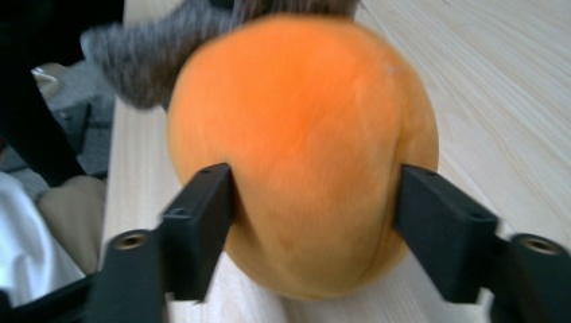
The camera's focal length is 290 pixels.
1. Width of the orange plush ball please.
Close to 71 millimetres.
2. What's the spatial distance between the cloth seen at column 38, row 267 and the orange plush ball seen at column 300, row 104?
Somewhere around 253 millimetres.
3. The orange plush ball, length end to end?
Around 112 millimetres long.
